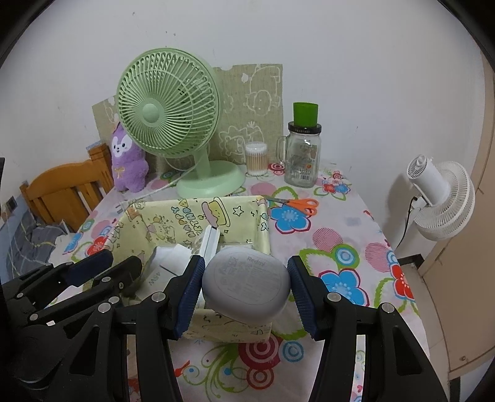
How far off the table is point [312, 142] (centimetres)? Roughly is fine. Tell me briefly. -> Measured up from the table, point [312, 142] is at 11 centimetres.
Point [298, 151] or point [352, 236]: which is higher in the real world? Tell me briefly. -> The one that's higher is point [298, 151].
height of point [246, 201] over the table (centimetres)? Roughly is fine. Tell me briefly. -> Measured up from the table, point [246, 201] is at 9 centimetres.
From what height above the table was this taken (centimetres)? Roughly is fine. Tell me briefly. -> The camera is 23 centimetres above the table.
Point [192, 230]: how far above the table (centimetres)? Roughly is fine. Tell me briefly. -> Relative to the table, the height of point [192, 230] is 5 centimetres.
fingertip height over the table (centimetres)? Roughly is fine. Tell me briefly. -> The tool tip's height over the table is 12 centimetres.
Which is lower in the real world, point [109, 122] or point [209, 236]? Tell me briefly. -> Of point [109, 122] and point [209, 236], point [209, 236] is lower.
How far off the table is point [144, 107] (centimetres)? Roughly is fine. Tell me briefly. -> Relative to the table, the height of point [144, 107] is 22 centimetres.
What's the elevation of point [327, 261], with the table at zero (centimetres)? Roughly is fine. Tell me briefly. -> Measured up from the table, point [327, 261] is at 0 centimetres.
